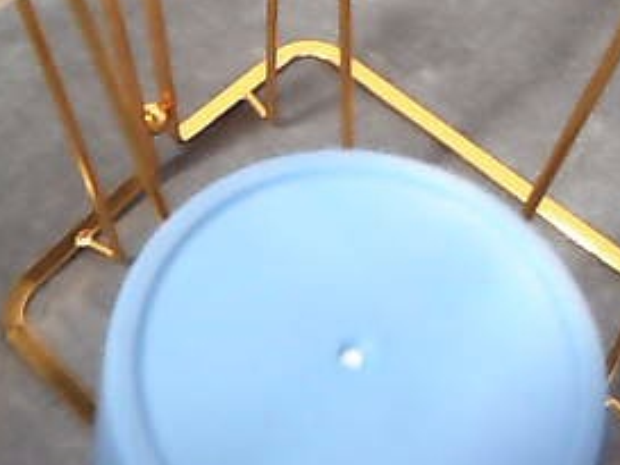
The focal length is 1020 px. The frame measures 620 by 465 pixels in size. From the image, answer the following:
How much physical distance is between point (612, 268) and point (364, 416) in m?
0.182

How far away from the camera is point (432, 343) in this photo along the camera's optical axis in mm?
116

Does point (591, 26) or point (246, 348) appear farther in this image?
point (591, 26)

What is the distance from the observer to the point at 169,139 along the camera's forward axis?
30.3 cm

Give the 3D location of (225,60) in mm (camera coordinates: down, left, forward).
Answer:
(-54, 26, 317)

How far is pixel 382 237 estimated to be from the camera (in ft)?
0.400

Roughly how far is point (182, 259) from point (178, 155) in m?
0.184

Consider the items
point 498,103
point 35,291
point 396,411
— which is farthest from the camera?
point 498,103

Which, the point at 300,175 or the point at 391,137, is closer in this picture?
the point at 300,175

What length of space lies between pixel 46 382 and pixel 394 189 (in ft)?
0.564

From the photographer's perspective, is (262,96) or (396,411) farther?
(262,96)

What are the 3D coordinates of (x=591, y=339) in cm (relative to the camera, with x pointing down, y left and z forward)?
(1.2, -3.1, 11.7)

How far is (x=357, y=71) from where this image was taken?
0.313 meters

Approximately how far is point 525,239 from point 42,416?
179mm

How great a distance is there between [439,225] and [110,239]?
16.4 centimetres

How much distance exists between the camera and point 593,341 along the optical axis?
0.117 metres

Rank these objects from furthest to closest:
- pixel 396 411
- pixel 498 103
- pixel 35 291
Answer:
pixel 498 103, pixel 35 291, pixel 396 411

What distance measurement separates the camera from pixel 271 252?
0.121 m

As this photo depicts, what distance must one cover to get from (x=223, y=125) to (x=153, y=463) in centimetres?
20.2

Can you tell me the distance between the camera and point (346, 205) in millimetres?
124

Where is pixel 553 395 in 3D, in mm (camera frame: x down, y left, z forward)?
(17, -26, 113)

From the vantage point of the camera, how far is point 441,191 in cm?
12.4

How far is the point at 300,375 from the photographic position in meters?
0.115
